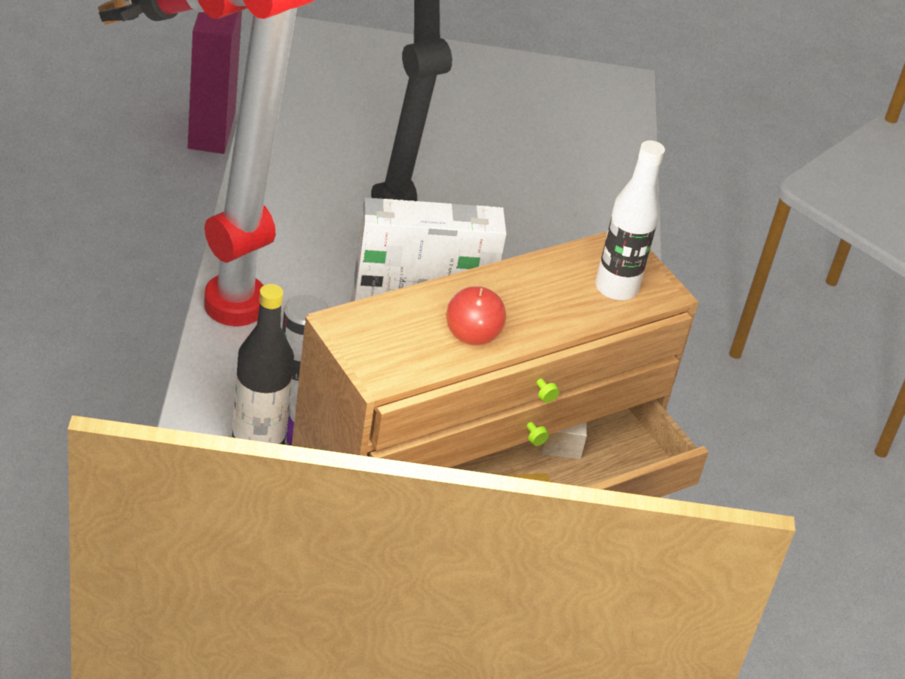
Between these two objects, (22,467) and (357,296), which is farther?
(22,467)

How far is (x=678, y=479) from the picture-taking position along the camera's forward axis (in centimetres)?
247.7

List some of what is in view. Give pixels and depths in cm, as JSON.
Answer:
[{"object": "bottle", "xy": [264, 376], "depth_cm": 242.6}]

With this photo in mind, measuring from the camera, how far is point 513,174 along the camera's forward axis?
3132 millimetres

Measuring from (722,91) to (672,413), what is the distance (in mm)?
1227

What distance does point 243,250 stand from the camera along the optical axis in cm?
265.6

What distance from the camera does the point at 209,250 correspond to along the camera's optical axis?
2.88m

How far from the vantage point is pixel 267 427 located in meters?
2.49

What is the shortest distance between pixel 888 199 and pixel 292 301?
1.49 meters

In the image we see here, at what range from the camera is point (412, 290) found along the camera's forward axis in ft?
7.76

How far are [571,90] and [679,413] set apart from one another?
0.78 metres

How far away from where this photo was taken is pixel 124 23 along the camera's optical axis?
14.802 ft

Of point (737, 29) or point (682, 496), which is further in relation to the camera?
point (737, 29)

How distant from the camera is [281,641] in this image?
207.9 centimetres

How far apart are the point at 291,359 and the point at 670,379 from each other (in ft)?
1.72

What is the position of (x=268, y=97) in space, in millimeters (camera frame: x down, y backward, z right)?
(-330, -2465, -251)

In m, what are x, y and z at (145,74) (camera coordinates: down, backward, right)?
(-0.642, -4.367, -0.744)

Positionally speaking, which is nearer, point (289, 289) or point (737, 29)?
point (289, 289)
